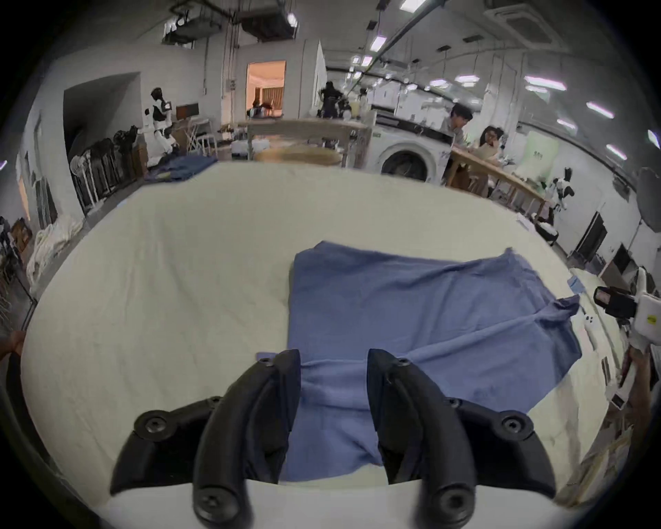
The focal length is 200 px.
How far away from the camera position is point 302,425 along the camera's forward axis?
0.15 meters

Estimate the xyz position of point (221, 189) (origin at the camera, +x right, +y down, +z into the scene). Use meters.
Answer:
(-0.325, -0.225, 0.497)

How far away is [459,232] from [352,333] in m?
0.45

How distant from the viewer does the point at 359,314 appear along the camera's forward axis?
244mm

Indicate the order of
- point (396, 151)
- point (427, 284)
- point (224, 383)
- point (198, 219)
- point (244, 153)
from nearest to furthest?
point (224, 383) → point (427, 284) → point (198, 219) → point (396, 151) → point (244, 153)

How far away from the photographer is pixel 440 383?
0.18 m

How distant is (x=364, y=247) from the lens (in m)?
0.36

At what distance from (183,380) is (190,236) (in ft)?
0.91

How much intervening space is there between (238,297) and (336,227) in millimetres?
239

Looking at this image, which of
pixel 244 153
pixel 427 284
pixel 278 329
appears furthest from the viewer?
pixel 244 153

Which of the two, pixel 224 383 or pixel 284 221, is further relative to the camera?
pixel 284 221

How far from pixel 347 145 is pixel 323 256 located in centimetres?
135.1

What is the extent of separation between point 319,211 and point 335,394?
37.1 centimetres

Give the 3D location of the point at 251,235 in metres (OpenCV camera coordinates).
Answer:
(-0.149, -0.056, 0.346)

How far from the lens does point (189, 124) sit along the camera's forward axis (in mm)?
2704

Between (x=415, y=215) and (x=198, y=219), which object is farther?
(x=415, y=215)

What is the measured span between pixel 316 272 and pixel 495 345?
30.4cm

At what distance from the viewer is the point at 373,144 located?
3.528 ft

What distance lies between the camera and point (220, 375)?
16.8cm

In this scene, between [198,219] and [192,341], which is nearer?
[192,341]

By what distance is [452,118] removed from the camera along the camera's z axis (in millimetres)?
1422

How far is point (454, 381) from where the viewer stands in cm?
18.3

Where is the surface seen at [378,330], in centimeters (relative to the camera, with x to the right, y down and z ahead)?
(6.0, 8.1, 23.0)
